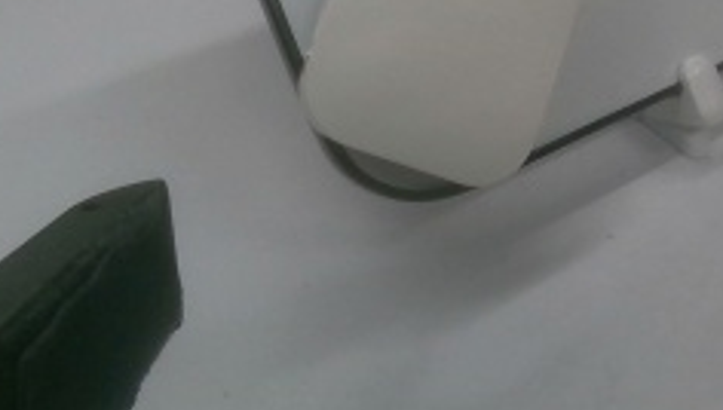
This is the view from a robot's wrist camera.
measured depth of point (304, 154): 0.249 m
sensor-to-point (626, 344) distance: 0.183 m
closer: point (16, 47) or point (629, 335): point (629, 335)
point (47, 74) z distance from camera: 0.303 m
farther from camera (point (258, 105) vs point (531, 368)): point (258, 105)
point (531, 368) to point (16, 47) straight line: 0.278 m
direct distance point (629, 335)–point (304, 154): 0.128 m
